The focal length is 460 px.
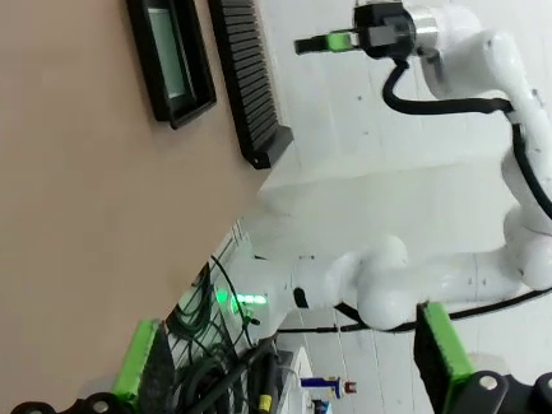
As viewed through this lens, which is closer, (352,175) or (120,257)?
(120,257)

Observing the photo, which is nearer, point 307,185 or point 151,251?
point 151,251

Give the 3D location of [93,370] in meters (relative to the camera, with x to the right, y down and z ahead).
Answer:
(-0.171, 0.154, 0.391)

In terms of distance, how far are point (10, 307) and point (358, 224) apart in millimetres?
1881

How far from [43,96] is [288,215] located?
1.843 metres

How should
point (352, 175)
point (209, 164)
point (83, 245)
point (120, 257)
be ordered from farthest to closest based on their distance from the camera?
point (352, 175) > point (209, 164) > point (120, 257) > point (83, 245)

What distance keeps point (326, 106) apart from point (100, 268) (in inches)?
66.34

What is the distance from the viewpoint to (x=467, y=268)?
0.810 meters

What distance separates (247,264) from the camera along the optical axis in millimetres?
1026

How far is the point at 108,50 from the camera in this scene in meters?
0.453

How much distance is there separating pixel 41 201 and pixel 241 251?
2.456ft

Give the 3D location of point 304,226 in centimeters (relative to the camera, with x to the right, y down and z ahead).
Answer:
(13.1, 9.1, 217.3)

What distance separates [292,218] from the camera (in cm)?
217.7

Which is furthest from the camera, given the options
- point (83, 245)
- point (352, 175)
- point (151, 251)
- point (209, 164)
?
point (352, 175)

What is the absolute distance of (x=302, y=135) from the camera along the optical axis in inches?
81.65

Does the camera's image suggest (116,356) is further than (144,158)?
No

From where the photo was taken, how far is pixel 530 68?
5.584ft

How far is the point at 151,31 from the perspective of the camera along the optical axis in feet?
1.587

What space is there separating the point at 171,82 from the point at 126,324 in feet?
1.009

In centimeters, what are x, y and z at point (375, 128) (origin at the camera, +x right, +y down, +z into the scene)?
(43.4, -34.4, 196.2)

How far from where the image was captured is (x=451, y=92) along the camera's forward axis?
0.714 meters

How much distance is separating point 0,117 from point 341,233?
190.4 cm

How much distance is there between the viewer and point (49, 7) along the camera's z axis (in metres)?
0.361
